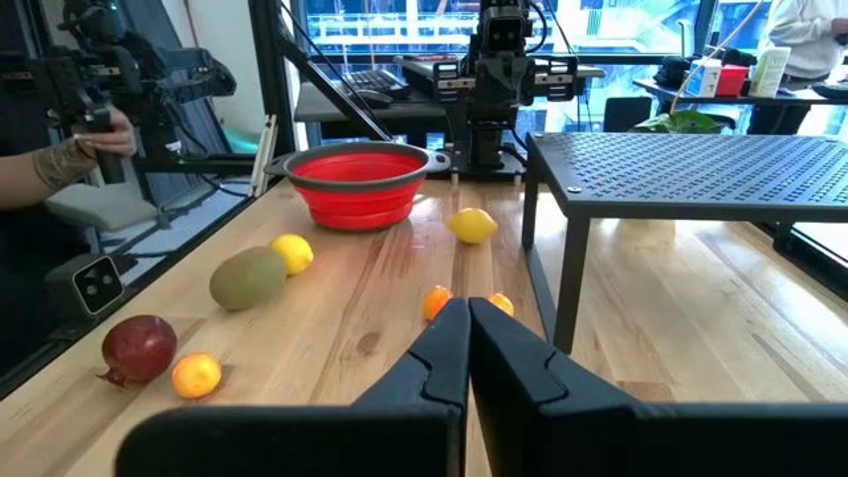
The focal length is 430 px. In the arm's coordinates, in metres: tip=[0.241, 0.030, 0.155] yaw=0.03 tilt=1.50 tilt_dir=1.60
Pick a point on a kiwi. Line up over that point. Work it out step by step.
Kiwi: at (248, 277)
Going straight down, the gripper lands: below the image
Gap right in the image ≈ -0.182 m
Gap up in the image ≈ 0.254 m
Image right, in the arm's axes = (cos(yaw), sin(yaw)) = (cos(0.03), sin(0.03)) = (1.000, 0.030)
Image up, in the arm's axes = (-sin(yaw), cos(yaw)) = (-0.030, 1.000)
Move = gap right · image right + gap up · image up = -0.182 · (1.000, 0.030) + 0.254 · (-0.030, 1.000) = (-0.190, 0.249) m
Target = tip + move = (0.241, 0.030) + (-0.190, 0.249) = (0.051, 0.279) m
Distance to move = √((-0.190)² + 0.249²) = 0.313 m
Lined up before moving (within 0.02 m)? 0.313 ≥ 0.02, so no
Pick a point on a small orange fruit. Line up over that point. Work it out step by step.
Small orange fruit: at (195, 375)
Going straight down, the gripper lands: below the image
Gap right in the image ≈ -0.182 m
Gap up in the image ≈ 0.145 m
Image right, in the arm's axes = (cos(yaw), sin(yaw)) = (cos(0.03), sin(0.03)) = (1.000, 0.030)
Image up, in the arm's axes = (-sin(yaw), cos(yaw)) = (-0.030, 1.000)
Move = gap right · image right + gap up · image up = -0.182 · (1.000, 0.030) + 0.145 · (-0.030, 1.000) = (-0.186, 0.140) m
Target = tip + move = (0.241, 0.030) + (-0.186, 0.140) = (0.055, 0.170) m
Distance to move = √((-0.186)² + 0.140²) = 0.233 m
Lined up before moving (within 0.02 m)? 0.233 ≥ 0.02, so no
